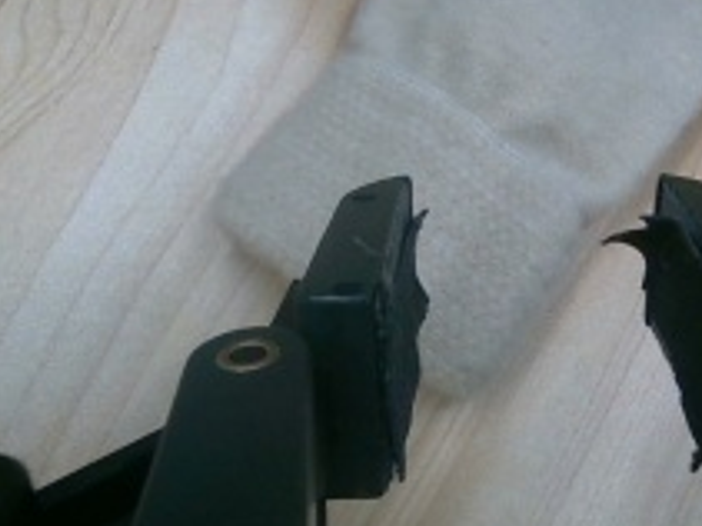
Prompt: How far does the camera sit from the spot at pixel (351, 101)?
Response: Close to 0.163 m.

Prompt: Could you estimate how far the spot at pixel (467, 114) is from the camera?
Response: Roughly 0.158 m from the viewpoint.

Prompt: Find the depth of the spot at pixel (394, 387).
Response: 0.084 m or so.

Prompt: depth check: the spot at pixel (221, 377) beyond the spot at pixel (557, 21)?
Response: no

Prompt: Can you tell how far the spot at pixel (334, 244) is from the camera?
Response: Its depth is about 0.091 m.

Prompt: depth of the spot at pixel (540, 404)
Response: The depth is 0.160 m.

